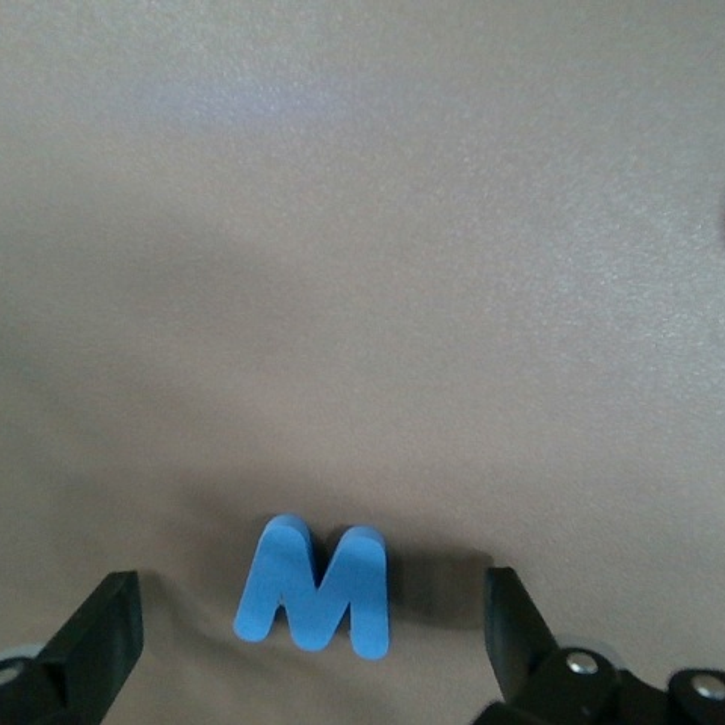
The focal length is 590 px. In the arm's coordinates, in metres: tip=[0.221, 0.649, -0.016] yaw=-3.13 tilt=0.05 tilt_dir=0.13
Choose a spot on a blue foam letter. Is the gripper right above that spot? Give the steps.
Blue foam letter: pixel (283, 580)
Where the gripper would land: (313, 577)
Offset right in the picture ~ -0.006 m
Offset up in the picture ~ 0.009 m
Picture right, in the arm's axes = (cos(yaw), sin(yaw)) = (cos(-3.13), sin(-3.13)) = (-1.000, -0.012)
Picture up, in the arm's axes = (-sin(yaw), cos(yaw)) = (0.012, -1.000)
Move = offset right * picture right + offset up * picture up = -0.006 * (-1.000, -0.012) + 0.009 * (0.012, -1.000) = (0.006, -0.009) m
Target = tip + move = (0.221, 0.649) + (0.006, -0.009) = (0.227, 0.640) m
Length of the move = sqrt(0.006**2 + (-0.009)**2) = 0.011 m
Lined up (within 0.02 m)? 0.011 < 0.02, so yes
